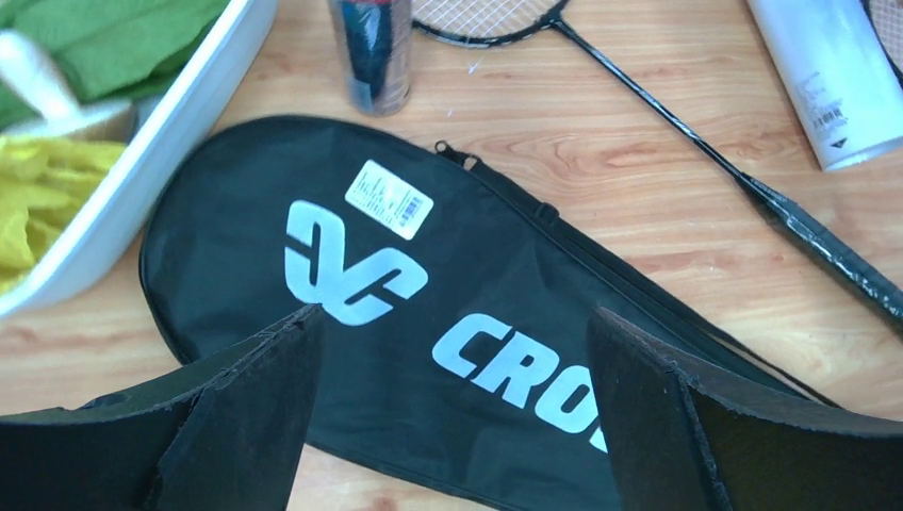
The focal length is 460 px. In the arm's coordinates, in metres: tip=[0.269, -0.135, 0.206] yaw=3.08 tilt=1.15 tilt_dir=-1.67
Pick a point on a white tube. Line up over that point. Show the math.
White tube: pixel (825, 50)
Spot straight below the gripper: (428, 351)
Offset right in the picture: about 0.316 m
Offset up in the picture: about 0.247 m
Picture right, in the arm's axes = (cos(yaw), sin(yaw)) = (cos(3.08), sin(3.08)) = (-0.998, 0.062)
Picture up, in the arm's axes = (-sin(yaw), cos(yaw)) = (-0.062, -0.998)
Move = offset right * picture right + offset up * picture up = 0.316 * (-0.998, 0.062) + 0.247 * (-0.062, -0.998) = (-0.331, -0.227) m
New position = tip + move = (0.269, -0.135) + (-0.331, -0.227) = (-0.062, -0.362) m
Distance to move = sqrt((-0.331)^2 + (-0.227)^2) = 0.401 m
Lined up to begin with (within 0.02 m)? 0.401 >= 0.02, so no
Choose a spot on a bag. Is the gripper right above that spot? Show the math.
Bag: pixel (314, 213)
Spot straight below the gripper: (428, 351)
Offset right in the picture: about -0.088 m
Offset up in the picture: about 0.098 m
Picture right, in the arm's axes = (cos(yaw), sin(yaw)) = (cos(3.08), sin(3.08)) = (-0.998, 0.062)
Picture up, in the arm's axes = (-sin(yaw), cos(yaw)) = (-0.062, -0.998)
Move = offset right * picture right + offset up * picture up = -0.088 * (-0.998, 0.062) + 0.098 * (-0.062, -0.998) = (0.082, -0.103) m
New position = tip + move = (0.269, -0.135) + (0.082, -0.103) = (0.351, -0.238) m
Distance to move = sqrt(0.082^2 + (-0.103)^2) = 0.132 m
Lined up (within 0.02 m)? 0.132 >= 0.02, so no
